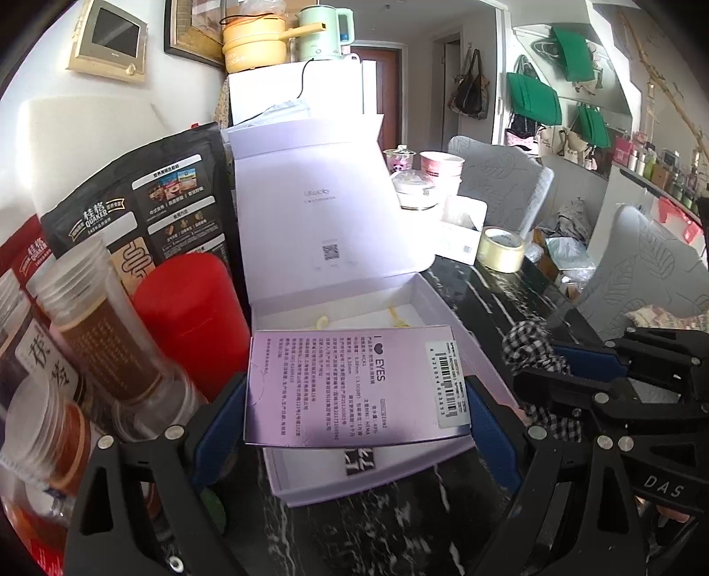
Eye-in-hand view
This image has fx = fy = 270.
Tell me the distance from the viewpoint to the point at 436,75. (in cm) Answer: I'd say 215.8 centimeters.
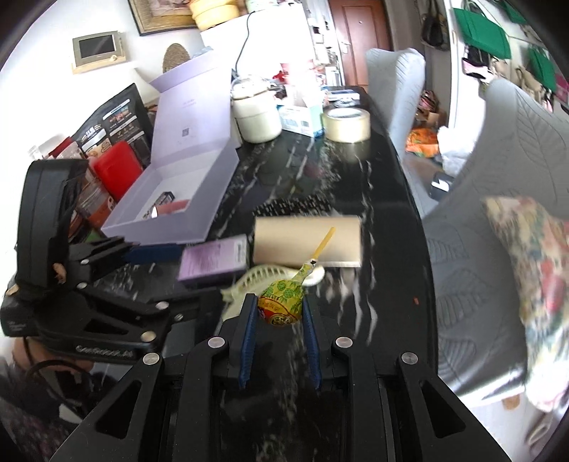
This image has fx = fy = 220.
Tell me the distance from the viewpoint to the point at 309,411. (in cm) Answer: I'd say 13.9 centimeters.
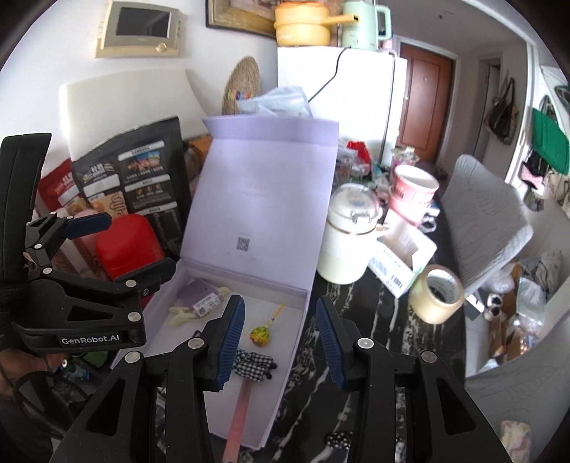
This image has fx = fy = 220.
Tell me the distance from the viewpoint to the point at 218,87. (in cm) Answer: I'd say 55.9 centimeters.
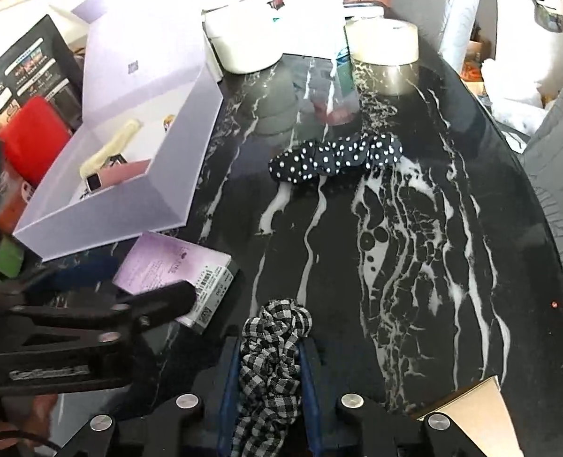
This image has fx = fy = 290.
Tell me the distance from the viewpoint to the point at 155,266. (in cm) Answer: I'd say 18.3 centimeters.
